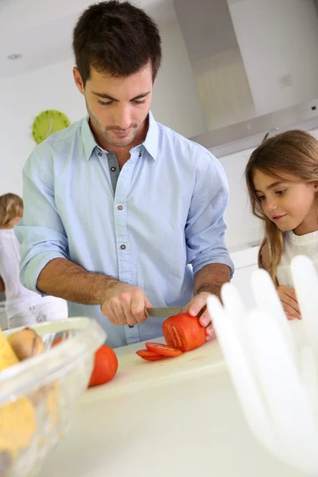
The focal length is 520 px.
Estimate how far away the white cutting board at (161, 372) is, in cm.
80.7
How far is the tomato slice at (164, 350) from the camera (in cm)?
91.4
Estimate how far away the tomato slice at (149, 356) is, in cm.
92.9
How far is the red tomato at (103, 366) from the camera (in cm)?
81.6
